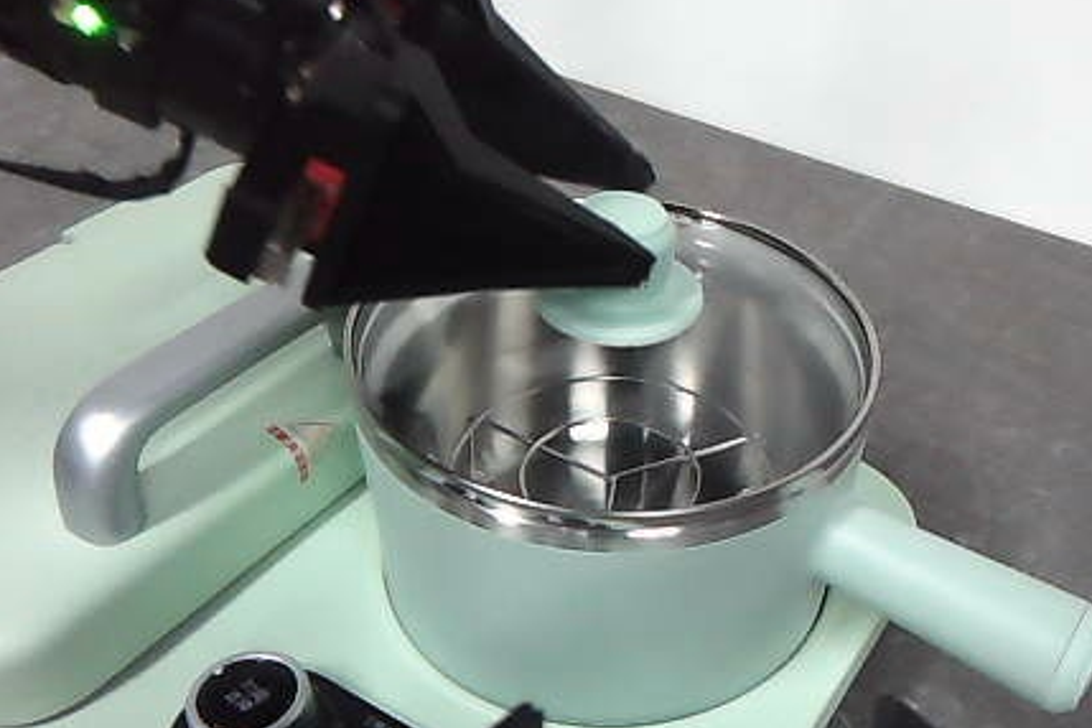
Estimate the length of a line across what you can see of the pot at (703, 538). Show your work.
Actual span ~ 16.2 cm
Edge pixels: (717, 216), (734, 697)
Apparent span = sqrt((734 - 717)**2 + (697 - 216)**2) = 481 px
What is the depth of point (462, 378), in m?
0.38
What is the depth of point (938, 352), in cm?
60.3
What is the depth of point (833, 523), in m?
0.33
